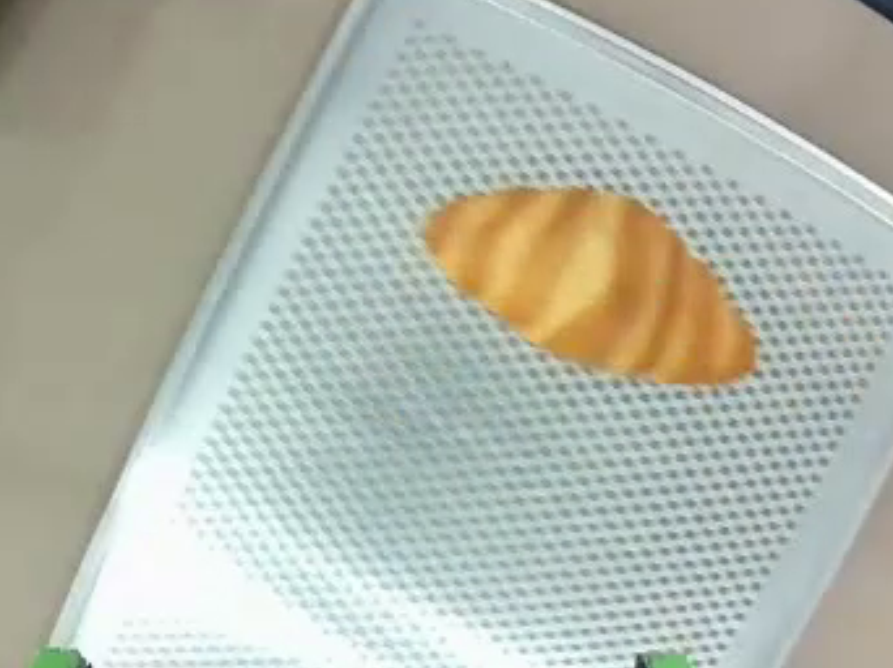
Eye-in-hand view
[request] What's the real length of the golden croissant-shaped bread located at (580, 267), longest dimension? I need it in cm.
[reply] 13.2 centimeters
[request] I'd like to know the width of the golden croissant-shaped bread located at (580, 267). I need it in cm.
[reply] 6.7 centimeters
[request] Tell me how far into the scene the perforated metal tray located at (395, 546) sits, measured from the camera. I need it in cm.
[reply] 41.4 centimeters
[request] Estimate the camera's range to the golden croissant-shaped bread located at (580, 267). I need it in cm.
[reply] 34.7 centimeters
